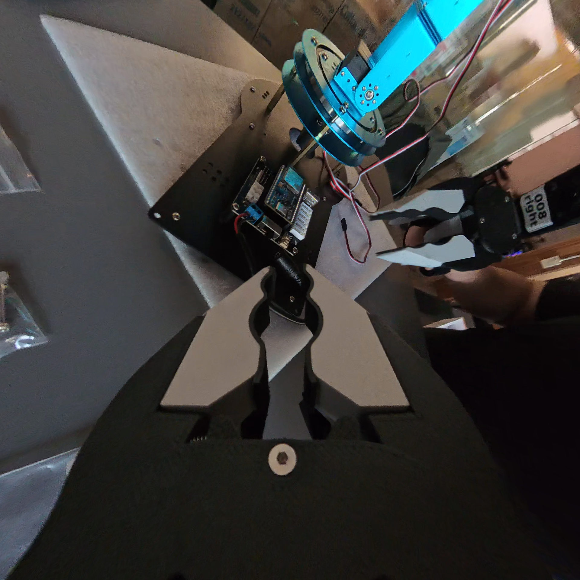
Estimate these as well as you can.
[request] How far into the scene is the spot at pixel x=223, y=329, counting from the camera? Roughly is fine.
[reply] 9 cm.
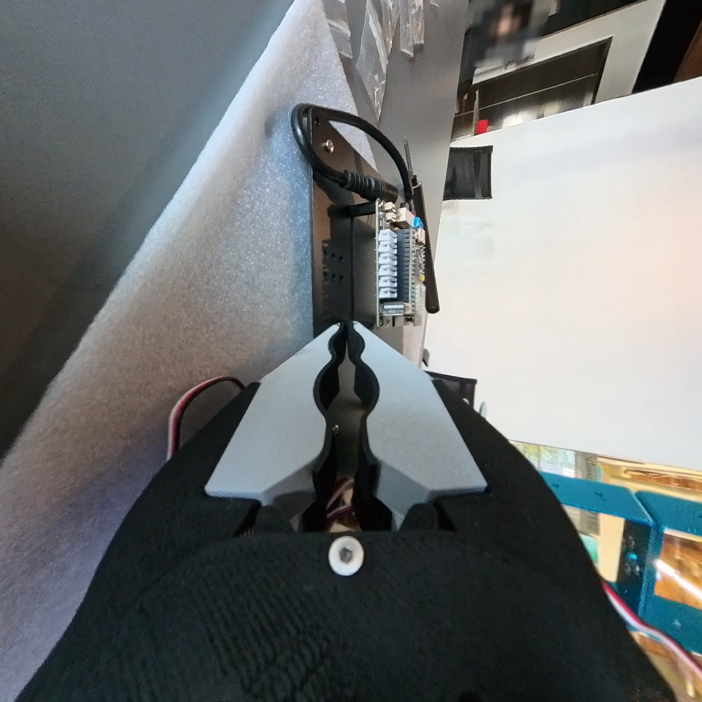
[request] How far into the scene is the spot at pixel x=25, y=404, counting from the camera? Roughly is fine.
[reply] 6 cm.
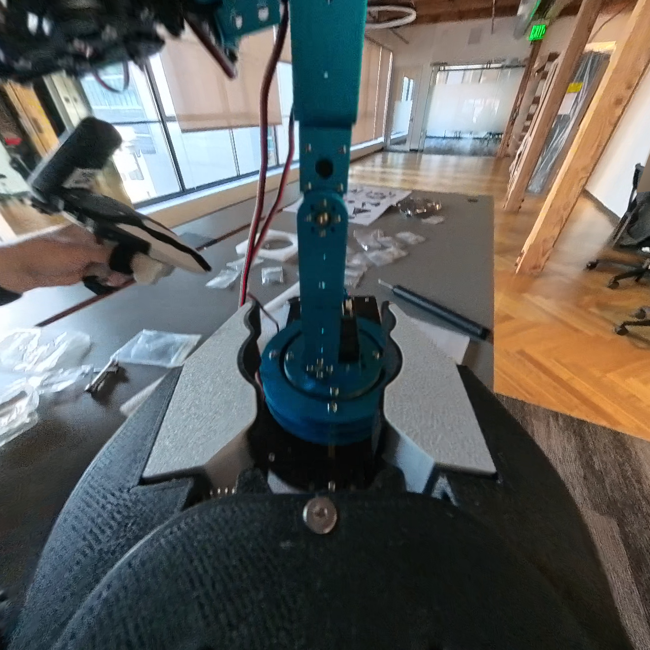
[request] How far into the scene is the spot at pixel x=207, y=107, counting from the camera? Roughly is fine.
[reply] 372 cm.
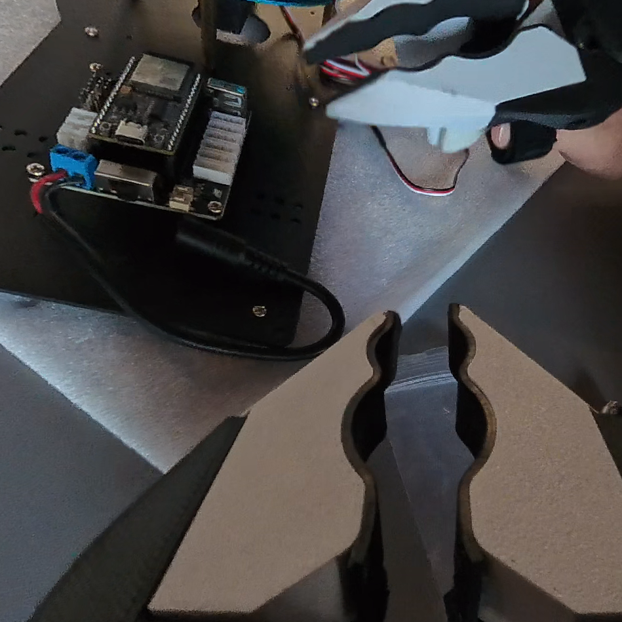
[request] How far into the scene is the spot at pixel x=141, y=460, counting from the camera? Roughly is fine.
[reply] 17 cm.
